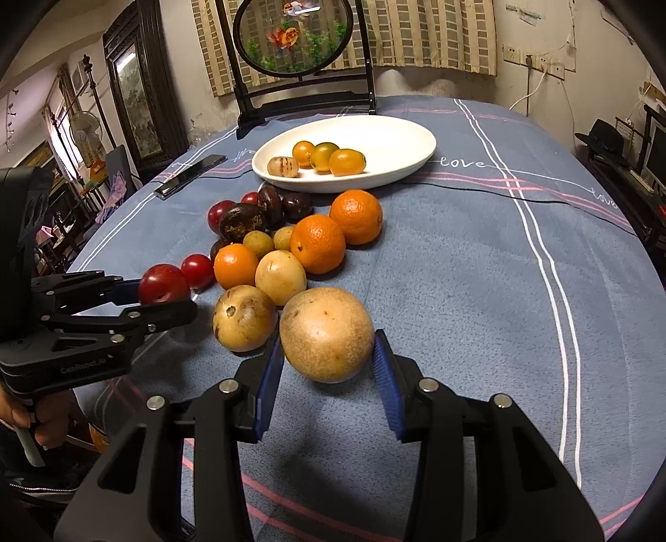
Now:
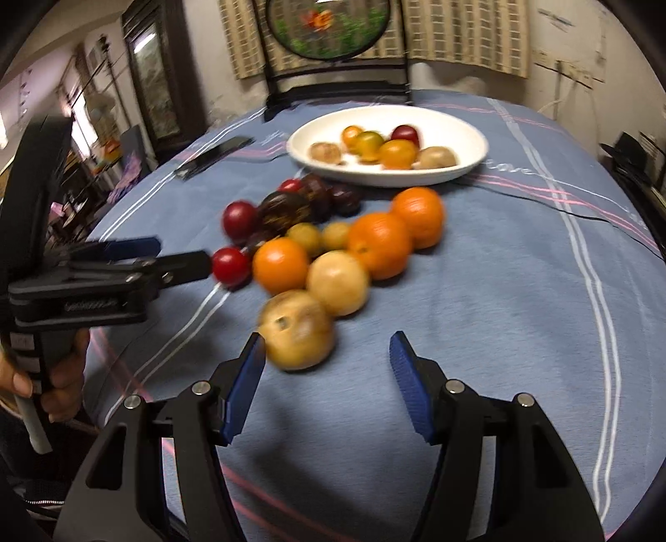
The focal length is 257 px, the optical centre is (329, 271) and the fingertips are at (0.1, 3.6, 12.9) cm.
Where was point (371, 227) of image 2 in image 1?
[307, 229]
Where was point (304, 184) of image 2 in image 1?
[260, 196]
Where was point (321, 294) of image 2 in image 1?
[262, 286]
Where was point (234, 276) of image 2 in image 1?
[201, 279]
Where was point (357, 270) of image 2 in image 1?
[293, 265]
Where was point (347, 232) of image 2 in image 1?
[291, 234]
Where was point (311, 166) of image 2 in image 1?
[269, 179]
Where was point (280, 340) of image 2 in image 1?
[228, 325]
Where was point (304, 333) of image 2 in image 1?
[246, 318]
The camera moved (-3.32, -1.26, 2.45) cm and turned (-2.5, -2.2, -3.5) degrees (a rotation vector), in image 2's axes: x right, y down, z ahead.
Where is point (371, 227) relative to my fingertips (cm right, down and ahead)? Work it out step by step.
Match in image 1: (307, 229)
Lens distortion: small
With the camera's turn undone = (307, 229) rotated by (2.5, 2.2, 3.5) degrees = (320, 217)
Disparity in x = 320 − 371 = -51 px
Pixels from centre = 320 − 329 = -9 px
Depth = (focal length × move right − pixels from centre × move ahead) ÷ disparity = (257 × (-3.32) − (-9) × 2.45) ÷ (-51) = (-853.24 − (-22.05)) ÷ (-51) = -831.19 ÷ (-51) = 16.3 cm
Right of the camera = (x − centre x) × depth ÷ focal length = (371 − 329) × 16.3 ÷ 257 = 2.7 cm
Down from the camera = (y − centre y) × depth ÷ focal length = (227 − 271) × 16.3 ÷ 257 = -2.8 cm
From the fingertips = (right, down, depth) − fingertips = (2.7, -2.8, 16.3) − (0.1, 3.6, 12.9) = (2.6, -6.4, 3.4) cm
Would the fingertips close on that exact spot? no
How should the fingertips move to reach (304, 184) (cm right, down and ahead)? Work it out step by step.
Match in image 1: (260, 196)
Lens distortion: too large to triangulate
Depth ≈ 21.3 cm
Right of the camera ≈ -2.2 cm
Down from the camera ≈ -7.5 cm
From the fingertips = (right, down, depth) − fingertips = (-2.2, -7.5, 21.3) − (0.1, 3.6, 12.9) = (-2.3, -11.1, 8.4) cm
Would the fingertips close on that exact spot? no
